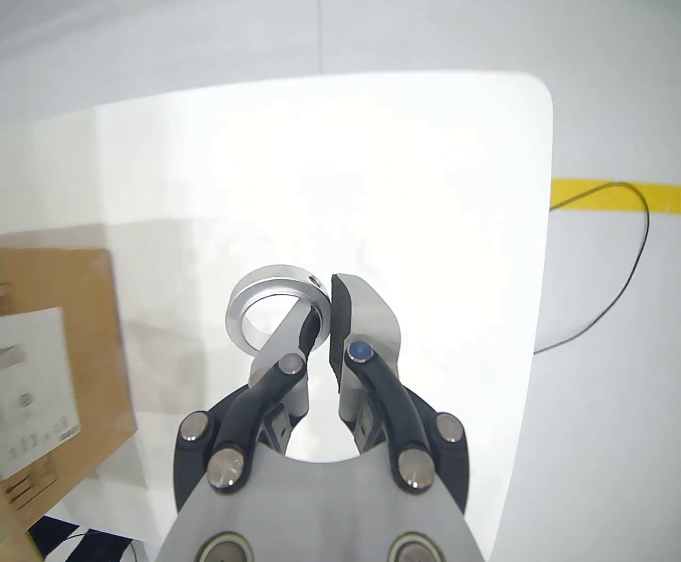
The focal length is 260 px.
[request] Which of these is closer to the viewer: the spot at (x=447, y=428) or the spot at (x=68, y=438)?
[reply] The spot at (x=447, y=428).
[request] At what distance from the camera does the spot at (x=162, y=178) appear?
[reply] 26.1 centimeters.
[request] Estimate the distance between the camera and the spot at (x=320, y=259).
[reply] 26.4 centimeters.
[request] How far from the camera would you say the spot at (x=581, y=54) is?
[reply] 71.7 centimeters.
